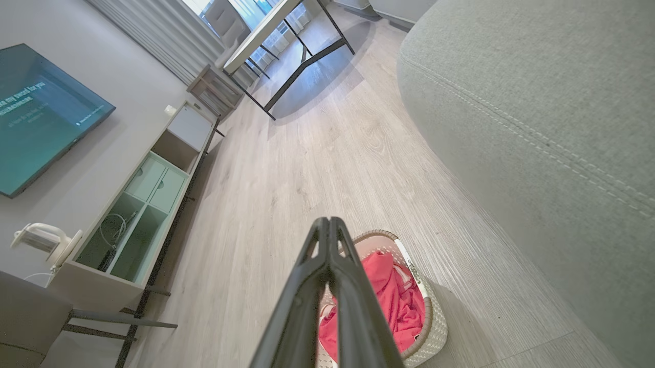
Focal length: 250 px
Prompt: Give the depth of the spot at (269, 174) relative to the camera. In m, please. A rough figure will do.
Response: 1.4 m.

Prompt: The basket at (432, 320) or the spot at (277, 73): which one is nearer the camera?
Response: The basket at (432, 320).

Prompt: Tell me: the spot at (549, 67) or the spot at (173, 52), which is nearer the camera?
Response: The spot at (549, 67).

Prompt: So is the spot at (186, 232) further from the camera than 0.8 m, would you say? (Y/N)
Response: Y.

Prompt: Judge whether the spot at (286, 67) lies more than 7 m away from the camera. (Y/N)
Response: N.

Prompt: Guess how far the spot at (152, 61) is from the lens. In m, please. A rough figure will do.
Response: 3.6 m.

